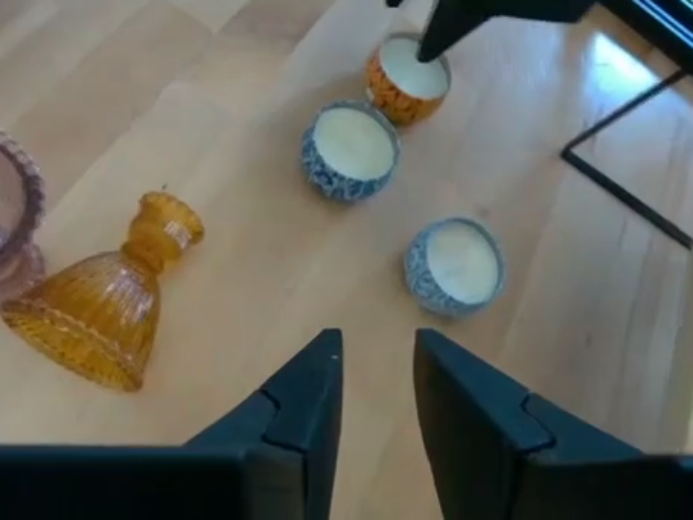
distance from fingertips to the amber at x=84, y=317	15 centimetres.
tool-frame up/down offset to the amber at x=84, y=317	Down 4 centimetres.
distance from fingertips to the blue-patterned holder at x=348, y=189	21 centimetres.
